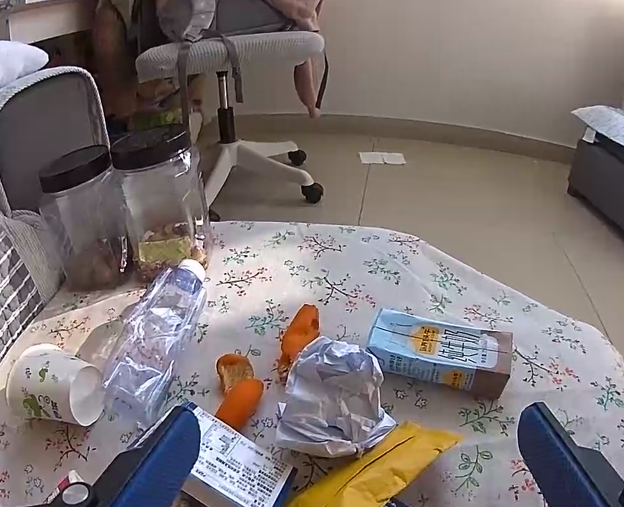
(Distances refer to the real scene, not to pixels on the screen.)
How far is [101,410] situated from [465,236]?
94.1 cm

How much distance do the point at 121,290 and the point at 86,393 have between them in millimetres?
177

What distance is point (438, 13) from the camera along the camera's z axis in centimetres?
138.9

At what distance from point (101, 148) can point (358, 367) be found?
0.384 meters

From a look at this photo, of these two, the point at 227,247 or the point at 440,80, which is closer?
the point at 227,247

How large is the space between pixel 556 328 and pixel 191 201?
1.367 feet

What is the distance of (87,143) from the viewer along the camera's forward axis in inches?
19.86

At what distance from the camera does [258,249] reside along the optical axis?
1.592 ft

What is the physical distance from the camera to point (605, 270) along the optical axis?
33.87 inches

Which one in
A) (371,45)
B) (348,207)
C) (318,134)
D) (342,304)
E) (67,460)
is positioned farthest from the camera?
(318,134)

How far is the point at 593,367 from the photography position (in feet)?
0.948

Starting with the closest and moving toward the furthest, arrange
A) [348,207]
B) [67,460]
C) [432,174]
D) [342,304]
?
[67,460] < [342,304] < [348,207] < [432,174]

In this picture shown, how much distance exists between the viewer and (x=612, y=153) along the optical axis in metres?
1.000

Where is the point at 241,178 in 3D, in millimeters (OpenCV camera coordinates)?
(-245, -259, 1333)

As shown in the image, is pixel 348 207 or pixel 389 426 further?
pixel 348 207

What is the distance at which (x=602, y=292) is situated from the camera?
0.786 metres

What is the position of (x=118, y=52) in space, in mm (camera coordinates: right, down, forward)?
(-596, -620, 980)

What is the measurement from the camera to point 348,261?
1.484 ft

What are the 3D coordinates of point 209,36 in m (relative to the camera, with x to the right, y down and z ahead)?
(-0.255, -0.519, 0.819)

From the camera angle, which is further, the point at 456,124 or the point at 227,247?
the point at 456,124

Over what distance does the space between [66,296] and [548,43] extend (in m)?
1.874

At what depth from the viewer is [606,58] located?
126.1 cm

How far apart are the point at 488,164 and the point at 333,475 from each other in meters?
1.521
